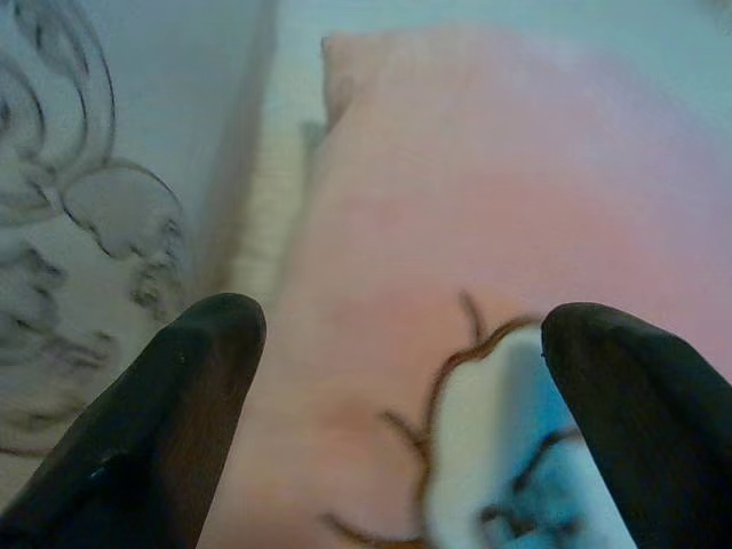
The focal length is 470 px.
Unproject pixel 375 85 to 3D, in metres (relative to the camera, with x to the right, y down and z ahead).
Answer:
(0.001, -0.103, 0.249)

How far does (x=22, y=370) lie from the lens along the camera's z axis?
0.392 feet

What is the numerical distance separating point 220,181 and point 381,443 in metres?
0.163

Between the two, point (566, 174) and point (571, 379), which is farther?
point (566, 174)

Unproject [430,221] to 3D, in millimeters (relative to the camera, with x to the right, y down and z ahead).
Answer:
(20, -20, 163)

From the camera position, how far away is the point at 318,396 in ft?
0.418

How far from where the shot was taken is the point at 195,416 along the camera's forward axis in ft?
0.222

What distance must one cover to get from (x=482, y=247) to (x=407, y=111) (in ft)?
0.316

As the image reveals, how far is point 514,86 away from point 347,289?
14.1cm

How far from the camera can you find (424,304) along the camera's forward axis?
0.139m

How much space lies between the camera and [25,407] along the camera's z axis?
12.0 centimetres

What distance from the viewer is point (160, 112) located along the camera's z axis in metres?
0.178

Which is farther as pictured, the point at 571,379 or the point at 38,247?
the point at 38,247

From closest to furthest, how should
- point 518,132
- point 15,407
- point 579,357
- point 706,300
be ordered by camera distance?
point 579,357 → point 15,407 → point 706,300 → point 518,132

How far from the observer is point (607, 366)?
8.0 centimetres

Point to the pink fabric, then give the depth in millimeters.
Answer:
(456, 207), 166 millimeters

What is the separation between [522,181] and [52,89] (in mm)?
153

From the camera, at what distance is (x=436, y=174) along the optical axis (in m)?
0.181
